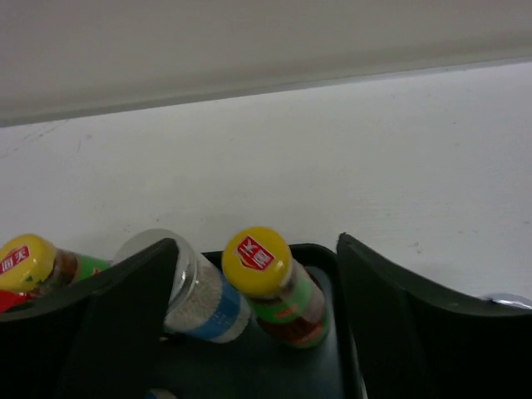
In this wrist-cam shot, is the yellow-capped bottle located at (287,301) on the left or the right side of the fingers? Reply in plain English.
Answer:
From the hand's current position, the yellow-capped bottle located at (287,301) is to the right.
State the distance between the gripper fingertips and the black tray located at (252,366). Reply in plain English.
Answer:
The distance from the fingertips to the black tray located at (252,366) is 20.5 centimetres.
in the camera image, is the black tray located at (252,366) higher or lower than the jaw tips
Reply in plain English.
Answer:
The black tray located at (252,366) is lower in the camera image.
